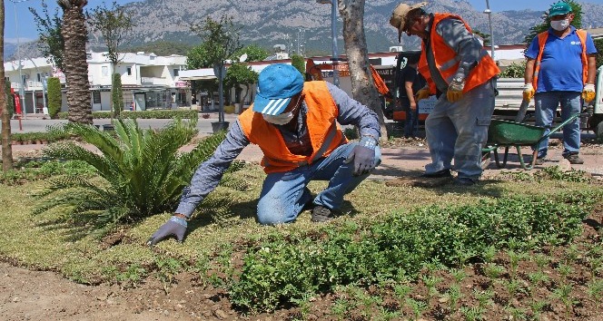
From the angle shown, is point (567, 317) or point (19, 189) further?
point (19, 189)

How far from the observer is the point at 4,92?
308 inches

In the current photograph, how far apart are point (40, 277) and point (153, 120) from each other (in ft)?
114

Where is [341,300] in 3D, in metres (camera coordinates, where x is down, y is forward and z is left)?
(0.70, 3.08, -0.20)

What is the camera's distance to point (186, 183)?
15.2 ft

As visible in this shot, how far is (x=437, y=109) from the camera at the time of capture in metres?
6.16

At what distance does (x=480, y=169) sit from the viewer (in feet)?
19.5

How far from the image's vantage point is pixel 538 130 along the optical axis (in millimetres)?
6754

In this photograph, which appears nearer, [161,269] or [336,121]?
[161,269]

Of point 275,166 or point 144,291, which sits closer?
point 144,291

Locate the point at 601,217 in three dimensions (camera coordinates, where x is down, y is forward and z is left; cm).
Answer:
(41, 443, -217)

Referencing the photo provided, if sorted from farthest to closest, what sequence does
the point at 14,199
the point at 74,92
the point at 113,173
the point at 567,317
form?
the point at 74,92 > the point at 14,199 > the point at 113,173 > the point at 567,317

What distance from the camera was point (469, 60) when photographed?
18.0 feet

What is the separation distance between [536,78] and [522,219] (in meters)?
4.14

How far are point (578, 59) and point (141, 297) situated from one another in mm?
6083

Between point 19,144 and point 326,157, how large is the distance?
14081 millimetres

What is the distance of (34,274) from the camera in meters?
3.93

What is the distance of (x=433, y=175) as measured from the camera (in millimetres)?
6234

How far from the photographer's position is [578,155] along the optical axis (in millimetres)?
7762

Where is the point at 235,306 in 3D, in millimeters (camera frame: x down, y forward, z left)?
(763, 3189, 343)

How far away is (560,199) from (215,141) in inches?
111

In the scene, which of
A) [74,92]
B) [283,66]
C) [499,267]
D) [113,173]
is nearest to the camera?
[499,267]

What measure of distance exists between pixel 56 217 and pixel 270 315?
9.82 feet
